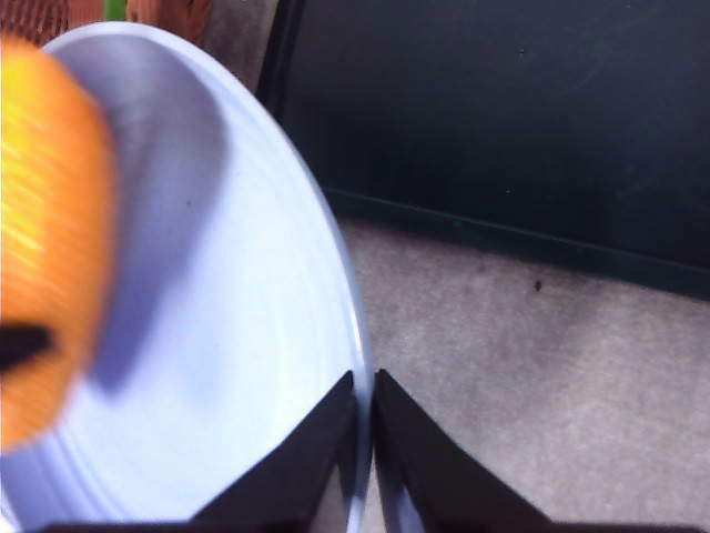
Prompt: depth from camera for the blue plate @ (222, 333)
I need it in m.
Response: Looks like 0.168 m.

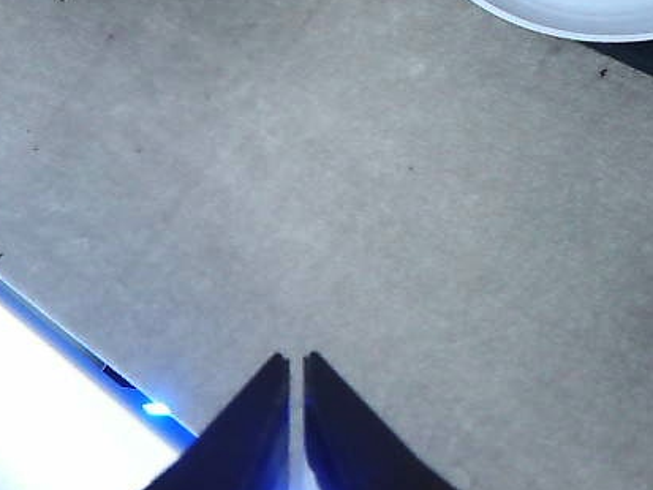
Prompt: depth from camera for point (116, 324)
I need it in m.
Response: Looks like 0.374 m.

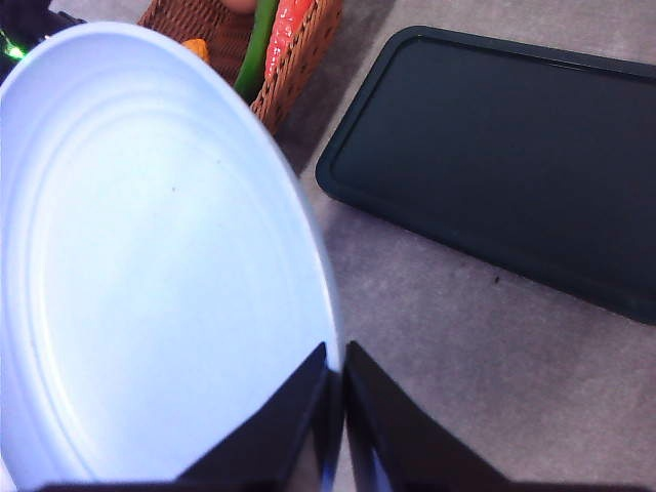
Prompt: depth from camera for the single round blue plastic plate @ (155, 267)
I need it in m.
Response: Looks like 0.187 m.

